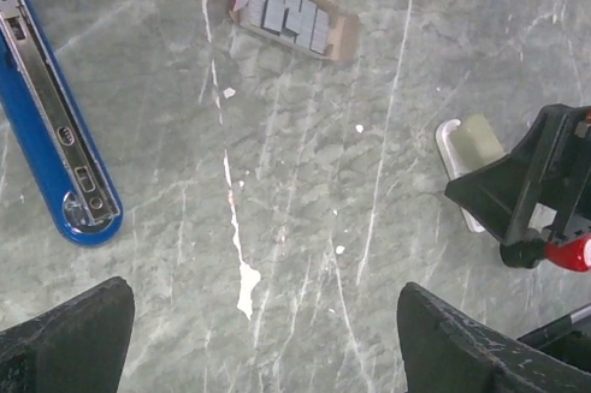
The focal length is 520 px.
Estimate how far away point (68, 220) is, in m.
0.282
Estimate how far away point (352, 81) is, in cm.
39.7
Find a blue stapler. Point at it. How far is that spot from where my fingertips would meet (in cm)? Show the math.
Where the fingertips would meet: at (262, 285), depth ≈ 14.9 cm
Blue stapler: at (31, 88), depth ≈ 25.2 cm
Ahead = object depth - fingertip depth = 25.2 - 14.9 = 10.3 cm
Right of the fingertips ≈ -11.7 cm
Down from the fingertips ≈ -8.4 cm
Straight-line distance = √(ahead² + right² + down²) = √(10.3² + (-11.7)² + (-8.4)²) = 17.7 cm
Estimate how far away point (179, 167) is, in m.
0.326
